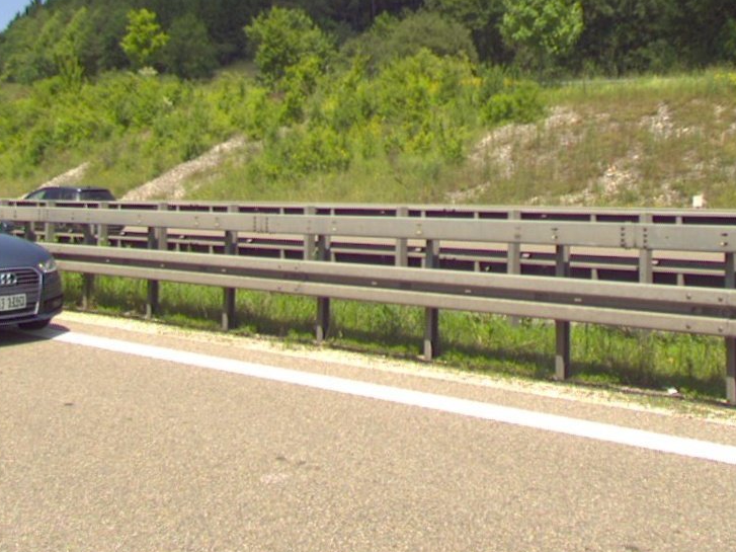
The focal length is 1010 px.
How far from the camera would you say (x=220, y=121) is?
54512 mm

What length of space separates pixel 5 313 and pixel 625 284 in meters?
5.70

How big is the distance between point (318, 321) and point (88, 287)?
388 cm

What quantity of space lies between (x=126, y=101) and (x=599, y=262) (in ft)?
187

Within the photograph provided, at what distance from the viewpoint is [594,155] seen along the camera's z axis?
35601 millimetres

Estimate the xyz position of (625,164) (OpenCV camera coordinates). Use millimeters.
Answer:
(8809, -3720, 34350)

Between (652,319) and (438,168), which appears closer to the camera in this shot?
(652,319)

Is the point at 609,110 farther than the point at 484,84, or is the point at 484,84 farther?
the point at 484,84

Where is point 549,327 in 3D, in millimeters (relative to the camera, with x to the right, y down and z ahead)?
(1630, 443, 9197)

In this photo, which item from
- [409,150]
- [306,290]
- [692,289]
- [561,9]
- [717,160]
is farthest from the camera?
[561,9]

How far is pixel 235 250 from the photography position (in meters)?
12.0

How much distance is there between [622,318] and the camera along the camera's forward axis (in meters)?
7.04

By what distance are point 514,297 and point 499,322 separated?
1.53m

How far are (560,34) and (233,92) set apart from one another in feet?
74.1

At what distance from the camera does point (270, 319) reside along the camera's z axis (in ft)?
34.7

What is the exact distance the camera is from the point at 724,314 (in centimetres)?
662

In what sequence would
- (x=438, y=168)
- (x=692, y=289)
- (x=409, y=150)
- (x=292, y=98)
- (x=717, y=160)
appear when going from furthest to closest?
(x=292, y=98), (x=409, y=150), (x=438, y=168), (x=717, y=160), (x=692, y=289)

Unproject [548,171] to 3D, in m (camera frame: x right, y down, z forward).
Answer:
(6.45, -3.65, 35.97)

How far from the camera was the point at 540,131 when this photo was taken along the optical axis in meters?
39.9

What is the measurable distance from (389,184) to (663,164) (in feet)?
35.2

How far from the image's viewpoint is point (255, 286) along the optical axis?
31.5 feet

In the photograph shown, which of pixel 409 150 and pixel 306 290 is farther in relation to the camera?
pixel 409 150

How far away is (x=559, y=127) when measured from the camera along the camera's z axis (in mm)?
39923
